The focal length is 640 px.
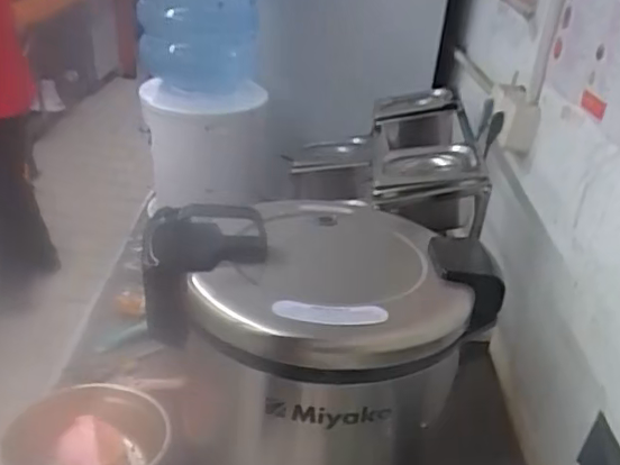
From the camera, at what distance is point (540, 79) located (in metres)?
1.137

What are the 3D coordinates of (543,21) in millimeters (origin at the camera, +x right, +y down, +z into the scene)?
(384, -334, 1127)

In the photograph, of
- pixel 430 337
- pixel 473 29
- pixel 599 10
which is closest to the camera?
pixel 430 337

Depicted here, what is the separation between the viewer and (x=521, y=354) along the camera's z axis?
1019 mm

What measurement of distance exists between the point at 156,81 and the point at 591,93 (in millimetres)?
852

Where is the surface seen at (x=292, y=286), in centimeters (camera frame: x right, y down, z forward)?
(-2.1, 7.0, 78.2)

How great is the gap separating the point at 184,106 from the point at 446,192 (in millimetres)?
659

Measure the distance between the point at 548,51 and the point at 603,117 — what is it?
10.10 inches

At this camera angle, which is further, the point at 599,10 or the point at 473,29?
the point at 473,29

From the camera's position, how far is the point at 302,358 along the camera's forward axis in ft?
2.139

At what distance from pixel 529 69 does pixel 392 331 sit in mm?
741

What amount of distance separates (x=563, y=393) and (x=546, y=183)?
0.356 m

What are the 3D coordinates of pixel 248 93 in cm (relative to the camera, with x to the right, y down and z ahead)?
(-12.6, -27.5, 140.3)

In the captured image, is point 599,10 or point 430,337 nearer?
point 430,337

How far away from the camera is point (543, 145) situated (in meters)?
1.081

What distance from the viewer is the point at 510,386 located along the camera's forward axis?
1.034 metres

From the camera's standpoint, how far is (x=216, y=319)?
68.7 centimetres

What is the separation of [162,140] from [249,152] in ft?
0.666

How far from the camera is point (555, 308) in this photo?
0.940 metres

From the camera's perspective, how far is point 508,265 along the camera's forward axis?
1.063 m

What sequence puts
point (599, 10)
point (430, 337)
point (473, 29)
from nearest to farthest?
point (430, 337) → point (599, 10) → point (473, 29)

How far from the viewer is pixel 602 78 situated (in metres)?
0.875
